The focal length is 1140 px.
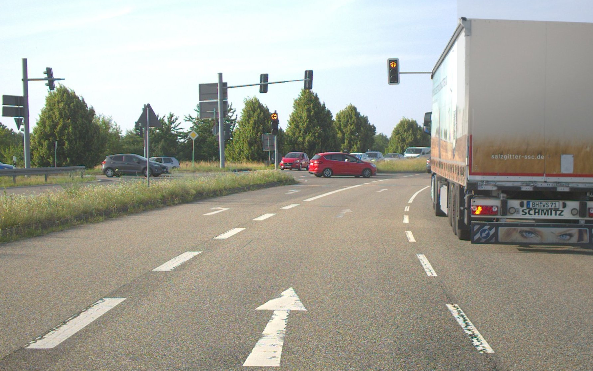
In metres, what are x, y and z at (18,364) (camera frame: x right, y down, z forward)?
(-2.04, 1.31, 8.42)

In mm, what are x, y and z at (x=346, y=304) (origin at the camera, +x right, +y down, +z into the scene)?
(525, 1230, 11947)

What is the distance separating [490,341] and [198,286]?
466 centimetres

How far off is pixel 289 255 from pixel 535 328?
766 cm

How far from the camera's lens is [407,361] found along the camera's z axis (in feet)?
28.5

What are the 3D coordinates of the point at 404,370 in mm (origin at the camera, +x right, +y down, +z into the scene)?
(778, 1327, 8242)

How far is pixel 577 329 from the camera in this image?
10.5m

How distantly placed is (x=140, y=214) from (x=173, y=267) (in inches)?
514

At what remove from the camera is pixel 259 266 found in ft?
52.4

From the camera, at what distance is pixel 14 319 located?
10.6 metres

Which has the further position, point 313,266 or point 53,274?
point 313,266

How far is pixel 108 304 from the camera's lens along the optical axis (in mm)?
11760

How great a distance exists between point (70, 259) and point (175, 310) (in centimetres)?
570

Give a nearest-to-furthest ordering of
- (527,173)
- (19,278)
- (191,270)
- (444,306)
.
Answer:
(444,306) < (19,278) < (191,270) < (527,173)

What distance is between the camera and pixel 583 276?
49.9 ft

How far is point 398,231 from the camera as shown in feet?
77.6

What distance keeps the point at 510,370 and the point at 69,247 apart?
11.7 m

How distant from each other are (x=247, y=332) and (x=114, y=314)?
5.39 ft

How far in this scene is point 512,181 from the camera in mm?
18342

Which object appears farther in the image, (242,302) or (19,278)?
(19,278)

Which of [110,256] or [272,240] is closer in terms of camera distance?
[110,256]

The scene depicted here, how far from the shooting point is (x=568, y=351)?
928cm

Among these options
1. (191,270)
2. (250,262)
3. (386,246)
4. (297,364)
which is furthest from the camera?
(386,246)
